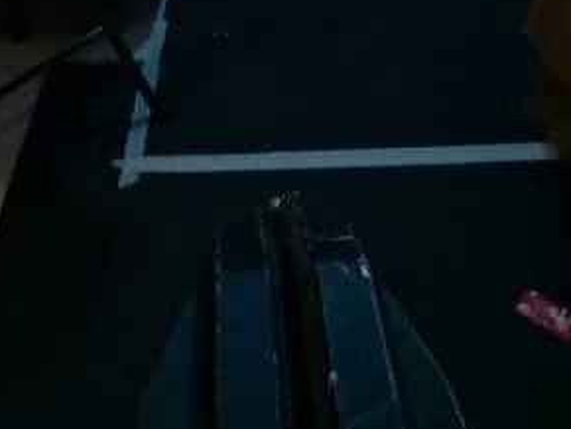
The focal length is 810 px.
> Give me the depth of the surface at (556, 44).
Around 109.7 centimeters
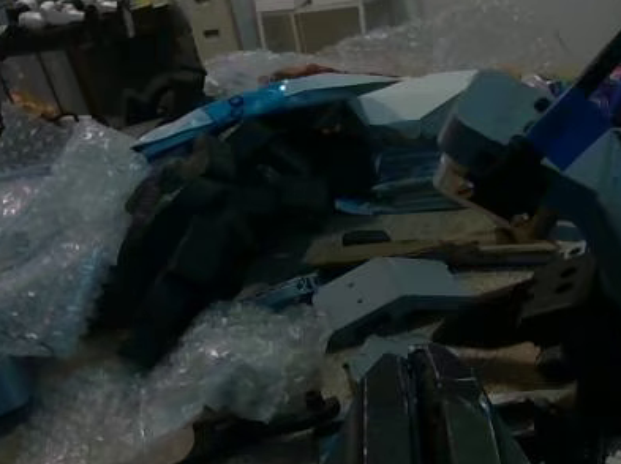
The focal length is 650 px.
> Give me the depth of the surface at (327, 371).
Around 30.0 centimeters
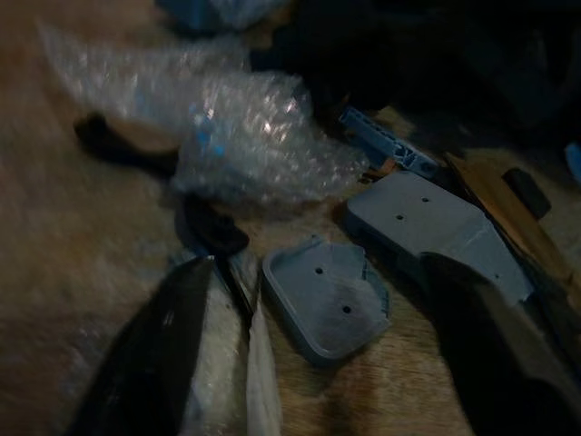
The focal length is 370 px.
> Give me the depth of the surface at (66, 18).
Around 24.2 centimeters
